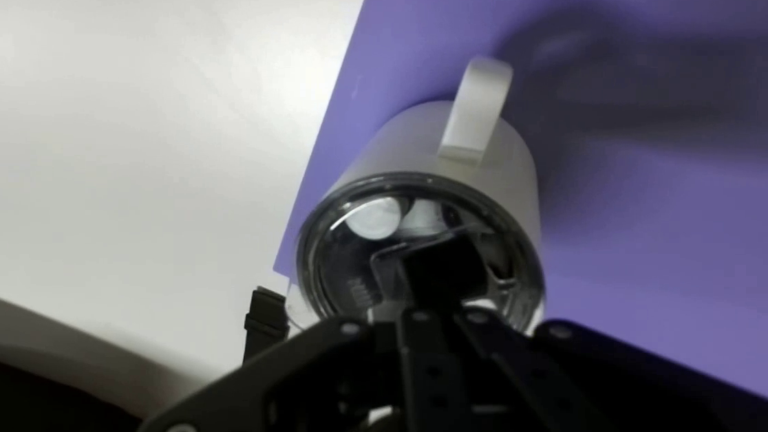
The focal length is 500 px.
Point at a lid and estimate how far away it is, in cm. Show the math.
Location: (411, 243)
Opposite edges: (298, 241), (537, 255)
Apparent size = √((537 - 298)² + (255 - 241)²) = 239 px
True size ≈ 8.0 cm
Distance from the camera = focal length × true size / apparent size = 500 × 8.0 / 239 = 16.7 cm
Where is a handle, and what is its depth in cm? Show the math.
Location: (482, 93)
Opposite edges: (459, 159), (493, 59)
Apparent size = √((493 - 459)² + (159 - 59)²) = 106 px
True size ≈ 3.5 cm
Distance from the camera = focal length × true size / apparent size = 500 × 3.5 / 106 = 16.5 cm
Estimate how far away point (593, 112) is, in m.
0.223
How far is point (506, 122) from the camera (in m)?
0.232
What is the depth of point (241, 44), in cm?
25.9
